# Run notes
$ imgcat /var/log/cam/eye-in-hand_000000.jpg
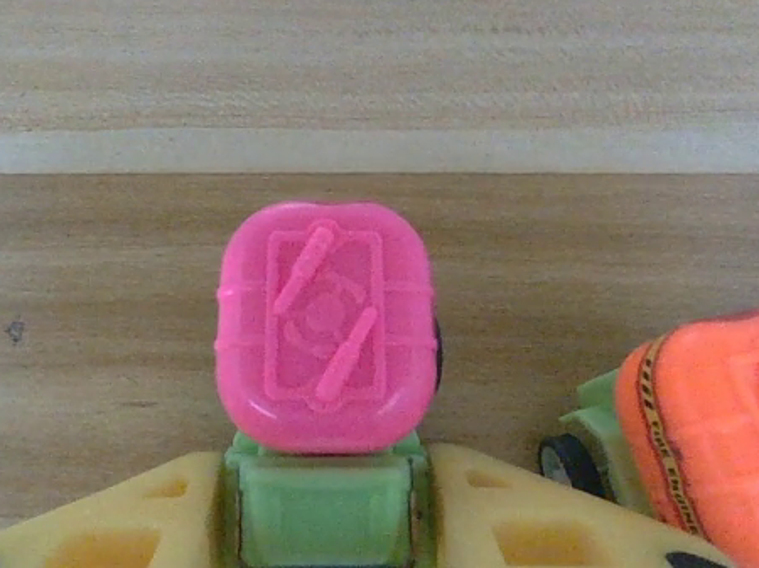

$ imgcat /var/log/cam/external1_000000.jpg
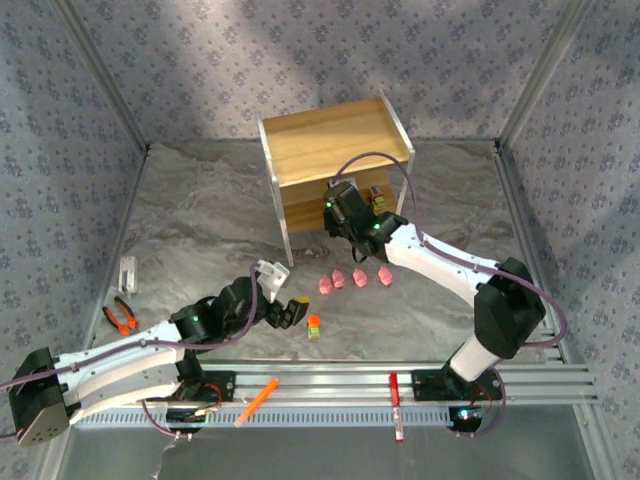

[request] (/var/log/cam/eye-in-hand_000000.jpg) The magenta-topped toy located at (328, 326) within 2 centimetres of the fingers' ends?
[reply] no
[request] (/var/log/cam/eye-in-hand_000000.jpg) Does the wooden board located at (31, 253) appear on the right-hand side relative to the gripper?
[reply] no
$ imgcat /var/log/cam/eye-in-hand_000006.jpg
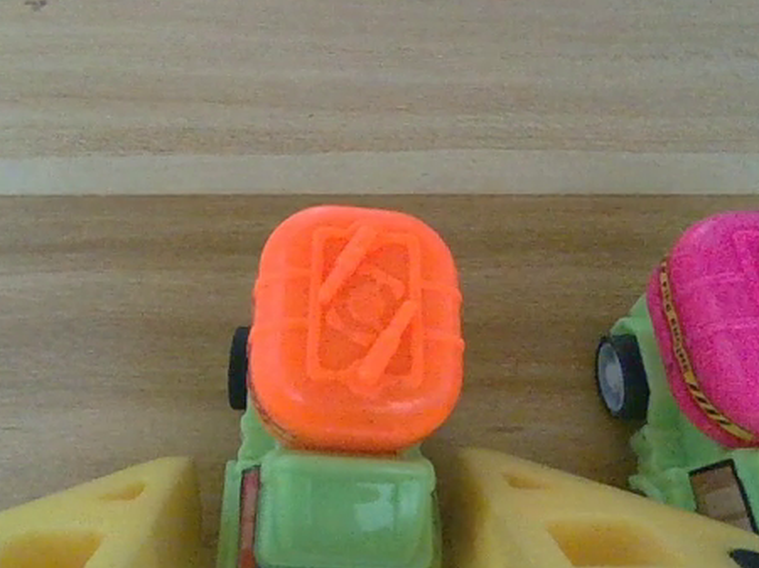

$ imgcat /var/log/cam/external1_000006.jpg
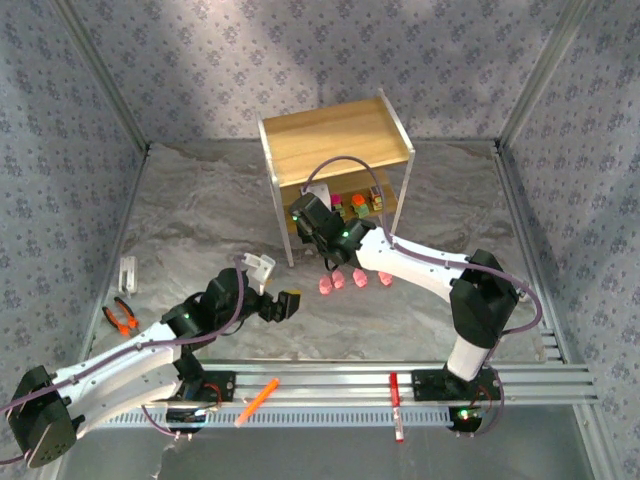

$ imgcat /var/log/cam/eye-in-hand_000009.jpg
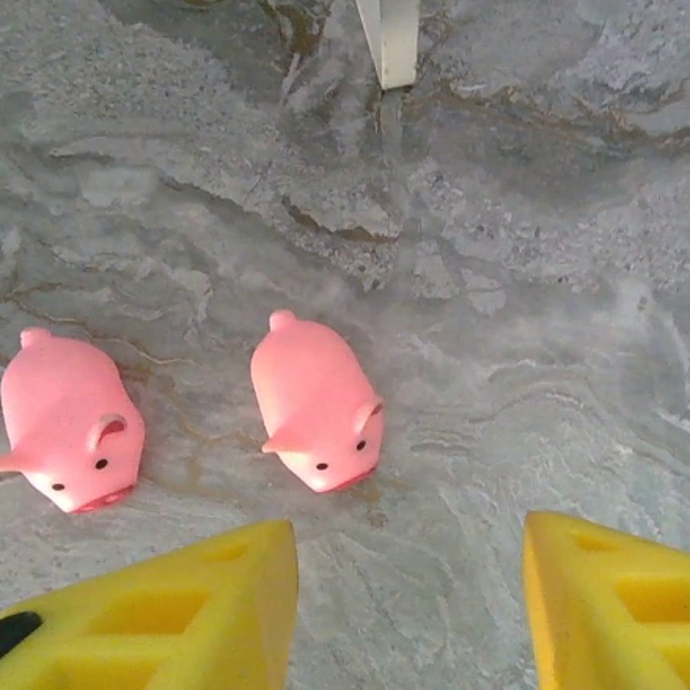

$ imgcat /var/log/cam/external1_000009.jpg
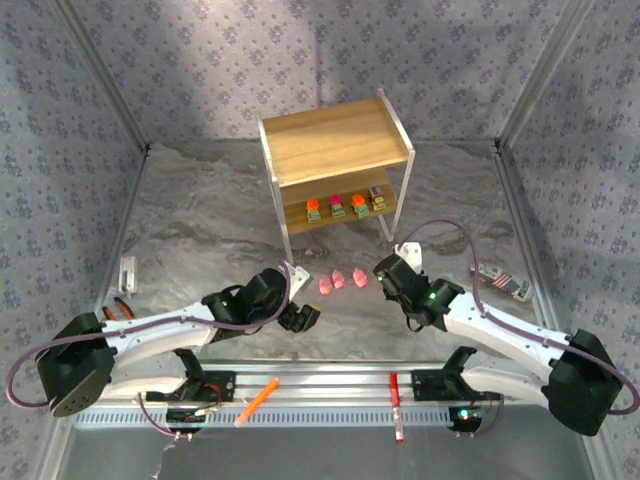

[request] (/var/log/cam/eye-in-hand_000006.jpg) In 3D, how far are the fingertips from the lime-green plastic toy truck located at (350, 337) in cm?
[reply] roughly 3.0 centimetres
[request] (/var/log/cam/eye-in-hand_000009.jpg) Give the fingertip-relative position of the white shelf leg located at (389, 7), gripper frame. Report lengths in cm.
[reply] left 0.5 centimetres, then up 7.7 centimetres, then forward 12.7 centimetres
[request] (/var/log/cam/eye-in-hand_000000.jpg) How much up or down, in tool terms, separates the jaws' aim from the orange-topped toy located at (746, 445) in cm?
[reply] up 2.2 centimetres
